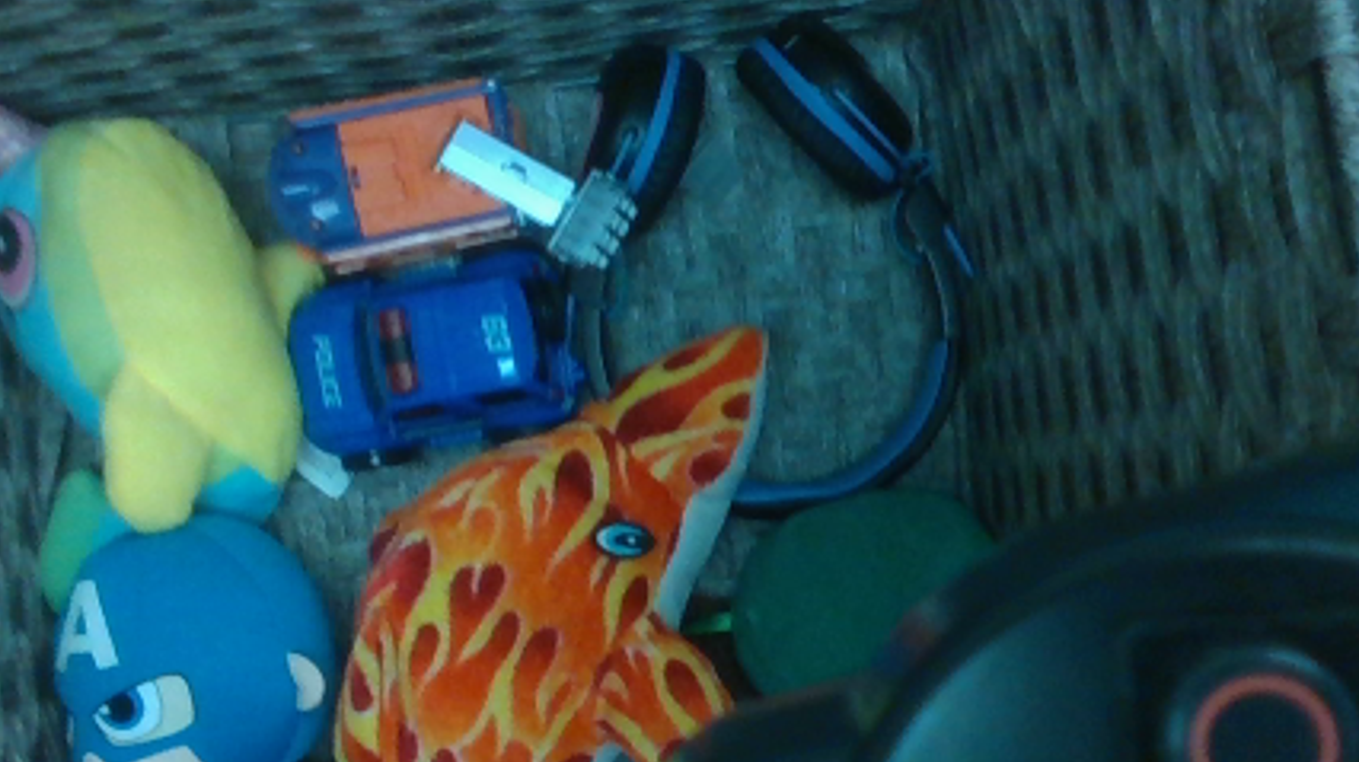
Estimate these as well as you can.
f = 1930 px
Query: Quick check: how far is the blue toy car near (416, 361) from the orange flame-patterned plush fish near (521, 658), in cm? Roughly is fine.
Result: 11 cm.
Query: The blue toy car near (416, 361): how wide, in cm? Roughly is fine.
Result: 6 cm.
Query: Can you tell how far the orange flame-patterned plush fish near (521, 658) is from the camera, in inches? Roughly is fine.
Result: 24 in.
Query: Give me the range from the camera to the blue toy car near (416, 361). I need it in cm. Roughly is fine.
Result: 65 cm.
